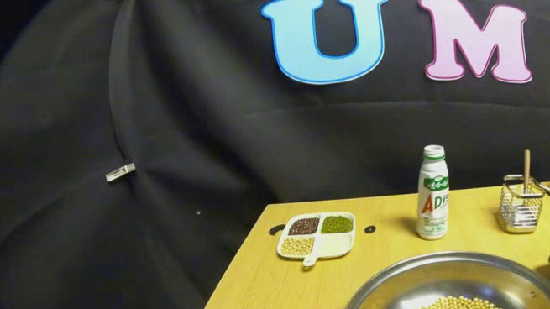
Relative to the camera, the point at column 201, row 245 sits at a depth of 851 mm.
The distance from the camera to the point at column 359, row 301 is 269 mm.
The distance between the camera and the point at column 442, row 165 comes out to 399 mm.
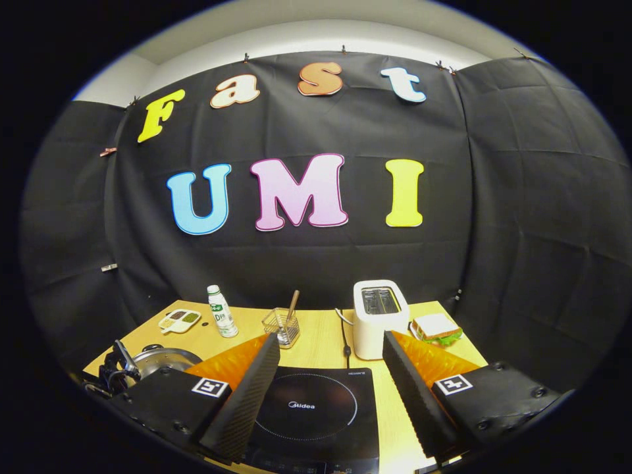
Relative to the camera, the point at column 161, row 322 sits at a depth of 600 mm.
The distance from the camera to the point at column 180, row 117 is 705 mm.
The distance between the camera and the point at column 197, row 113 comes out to 712 mm.
